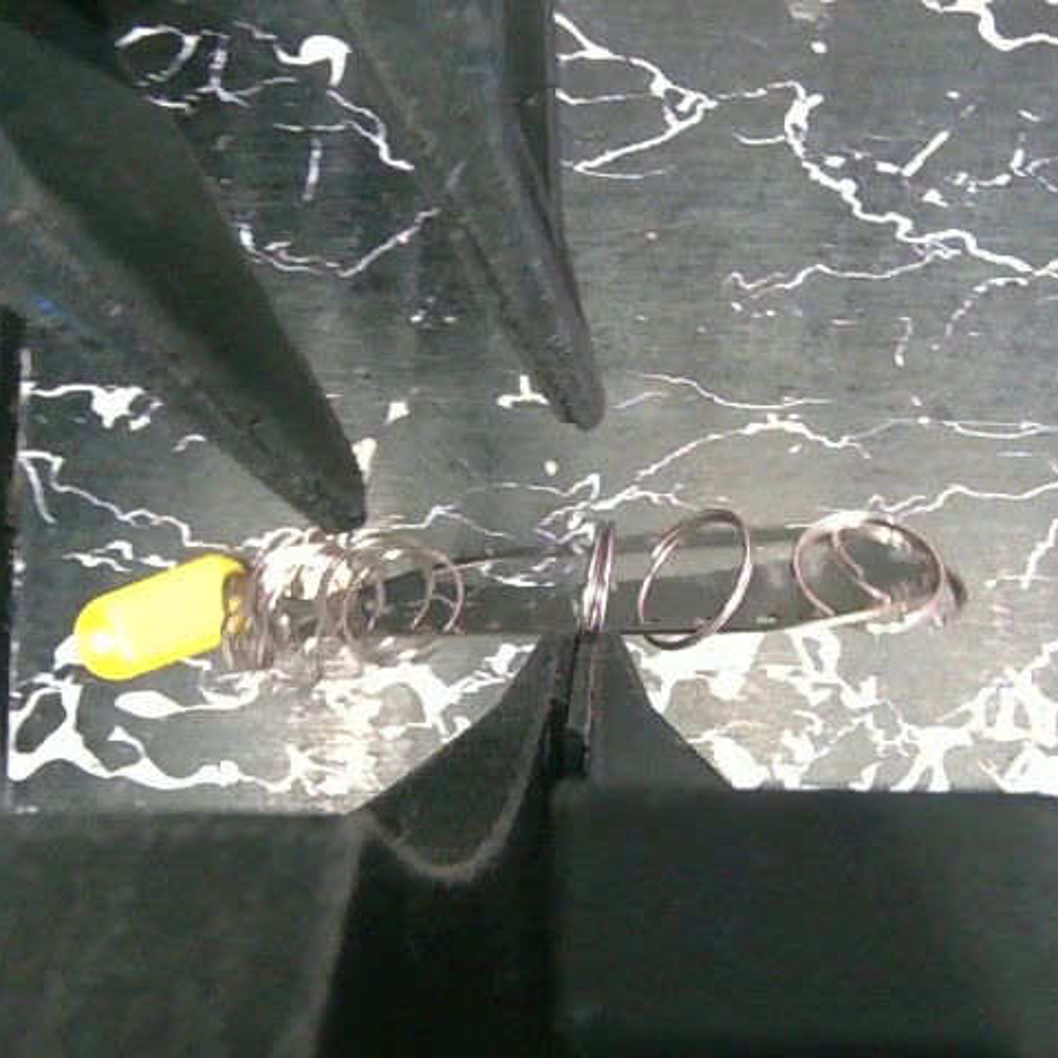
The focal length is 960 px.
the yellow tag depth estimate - 23.0cm.
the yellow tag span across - 2.1cm.
